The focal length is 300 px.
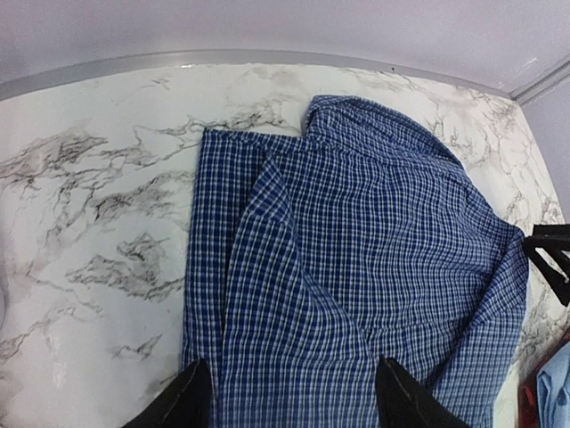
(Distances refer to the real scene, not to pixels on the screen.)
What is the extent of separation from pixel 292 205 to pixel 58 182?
172 mm

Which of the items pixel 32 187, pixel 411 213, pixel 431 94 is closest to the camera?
pixel 32 187

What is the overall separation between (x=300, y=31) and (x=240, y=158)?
15.5 cm

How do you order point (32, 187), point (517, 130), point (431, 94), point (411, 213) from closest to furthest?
1. point (32, 187)
2. point (411, 213)
3. point (431, 94)
4. point (517, 130)

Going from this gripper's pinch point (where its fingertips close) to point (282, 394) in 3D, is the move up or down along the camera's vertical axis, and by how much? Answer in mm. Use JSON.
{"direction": "down", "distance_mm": 60}

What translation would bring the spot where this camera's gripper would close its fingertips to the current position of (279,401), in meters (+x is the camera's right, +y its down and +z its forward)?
(-0.008, 0.065, 0.078)

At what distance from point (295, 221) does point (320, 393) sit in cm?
12.1

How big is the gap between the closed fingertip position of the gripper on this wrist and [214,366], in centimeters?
9.2

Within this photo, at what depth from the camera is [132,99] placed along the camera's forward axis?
7.97 inches

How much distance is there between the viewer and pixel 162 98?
0.693 ft

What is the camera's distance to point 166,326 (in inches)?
6.74

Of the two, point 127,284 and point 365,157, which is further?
point 365,157

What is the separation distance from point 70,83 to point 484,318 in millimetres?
414

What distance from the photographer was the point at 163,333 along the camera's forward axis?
170 mm

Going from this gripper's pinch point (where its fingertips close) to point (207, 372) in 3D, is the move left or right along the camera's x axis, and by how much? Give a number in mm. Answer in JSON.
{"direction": "left", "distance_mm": 30}

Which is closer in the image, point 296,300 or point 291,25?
point 296,300

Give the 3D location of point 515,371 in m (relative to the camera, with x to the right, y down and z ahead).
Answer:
(0.275, 0.185, 0.264)

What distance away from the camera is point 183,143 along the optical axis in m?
0.21

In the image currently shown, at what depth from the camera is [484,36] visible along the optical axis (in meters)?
0.29

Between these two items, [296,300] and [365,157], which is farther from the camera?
[365,157]

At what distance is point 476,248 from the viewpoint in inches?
9.90

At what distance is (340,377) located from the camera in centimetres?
18.7

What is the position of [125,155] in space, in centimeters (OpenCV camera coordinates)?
(-11.9, -4.6, 19.0)

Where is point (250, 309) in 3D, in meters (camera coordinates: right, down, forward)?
(-0.024, 0.055, 0.178)

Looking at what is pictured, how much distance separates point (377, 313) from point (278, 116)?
176 millimetres

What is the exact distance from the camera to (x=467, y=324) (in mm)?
239

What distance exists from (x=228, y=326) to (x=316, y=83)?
0.740 ft
